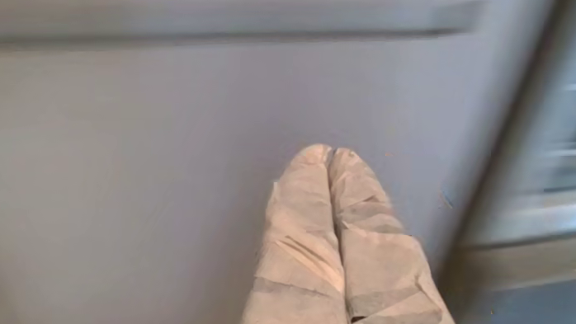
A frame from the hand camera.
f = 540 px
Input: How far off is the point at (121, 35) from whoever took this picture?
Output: 40.7 cm
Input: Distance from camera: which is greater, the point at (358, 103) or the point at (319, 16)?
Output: the point at (358, 103)
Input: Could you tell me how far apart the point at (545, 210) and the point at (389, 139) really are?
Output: 27.6 cm
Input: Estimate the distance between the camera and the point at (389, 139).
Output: 54.9 cm
